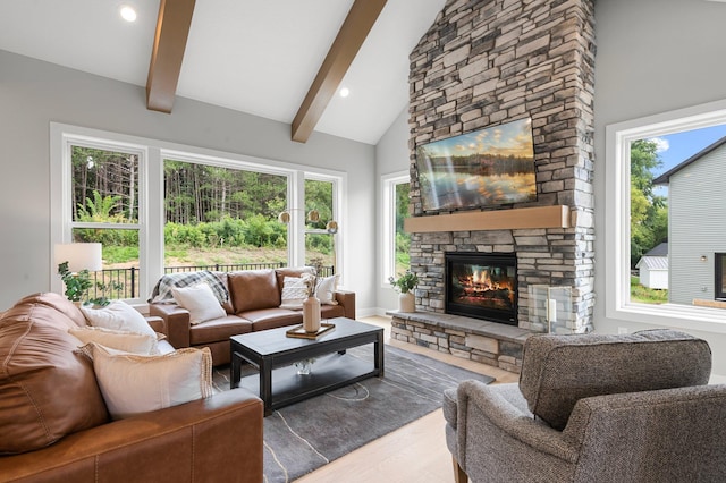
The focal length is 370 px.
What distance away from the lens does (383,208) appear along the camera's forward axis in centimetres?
613

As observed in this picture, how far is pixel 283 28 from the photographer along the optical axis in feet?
13.3

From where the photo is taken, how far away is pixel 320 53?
175 inches

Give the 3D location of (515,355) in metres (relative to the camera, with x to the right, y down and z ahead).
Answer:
(1.42, 1.06, 3.45)

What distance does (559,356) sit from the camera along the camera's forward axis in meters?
1.12

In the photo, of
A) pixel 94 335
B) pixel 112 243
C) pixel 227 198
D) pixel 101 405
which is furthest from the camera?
pixel 227 198

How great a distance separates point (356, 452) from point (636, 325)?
290cm

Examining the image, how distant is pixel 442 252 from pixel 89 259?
362 cm

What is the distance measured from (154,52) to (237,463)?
152 inches

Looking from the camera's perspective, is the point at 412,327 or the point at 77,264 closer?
the point at 77,264

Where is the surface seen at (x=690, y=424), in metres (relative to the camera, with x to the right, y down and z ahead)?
(0.99, 0.55, 1.12)

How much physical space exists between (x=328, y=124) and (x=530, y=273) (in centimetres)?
351

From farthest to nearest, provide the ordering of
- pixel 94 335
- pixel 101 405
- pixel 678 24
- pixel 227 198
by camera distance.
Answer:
1. pixel 227 198
2. pixel 678 24
3. pixel 94 335
4. pixel 101 405

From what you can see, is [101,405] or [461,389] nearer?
[101,405]

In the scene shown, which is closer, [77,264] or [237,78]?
[77,264]

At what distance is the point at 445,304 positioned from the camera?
178 inches

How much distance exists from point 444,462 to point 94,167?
14.1ft

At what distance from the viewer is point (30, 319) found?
142cm

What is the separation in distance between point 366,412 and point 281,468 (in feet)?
2.55

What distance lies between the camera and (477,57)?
13.8 feet

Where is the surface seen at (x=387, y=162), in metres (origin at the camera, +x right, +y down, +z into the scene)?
(0.40, -1.28, 6.05)

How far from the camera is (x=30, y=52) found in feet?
11.3

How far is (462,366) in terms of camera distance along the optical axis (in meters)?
3.62
